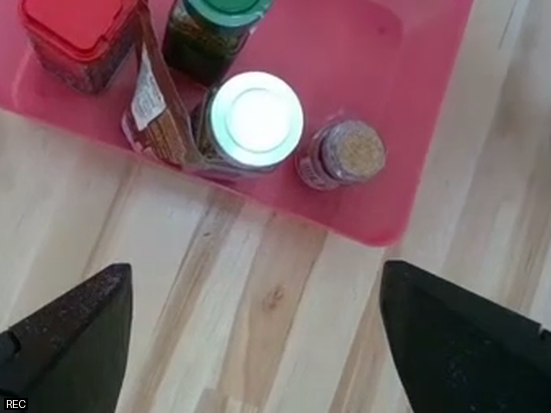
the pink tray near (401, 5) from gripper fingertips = 326 millimeters
